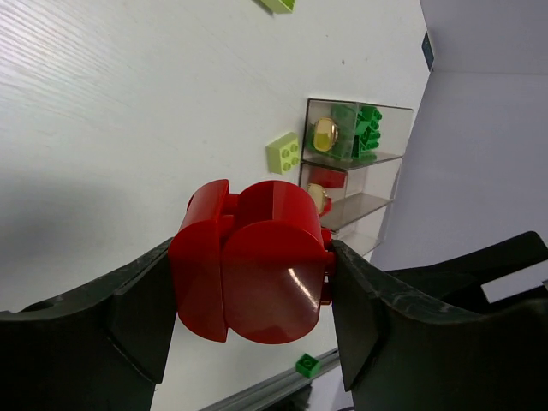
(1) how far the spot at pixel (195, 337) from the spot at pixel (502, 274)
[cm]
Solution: around 29.5 cm
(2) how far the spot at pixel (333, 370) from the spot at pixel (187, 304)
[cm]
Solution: around 75.9 cm
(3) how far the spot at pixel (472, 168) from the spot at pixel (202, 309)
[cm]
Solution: around 79.3 cm
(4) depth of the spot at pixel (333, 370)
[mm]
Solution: around 781 mm
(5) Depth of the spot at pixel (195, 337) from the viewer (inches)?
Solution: around 14.5 in
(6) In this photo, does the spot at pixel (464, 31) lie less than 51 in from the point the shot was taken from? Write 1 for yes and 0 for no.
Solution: 1
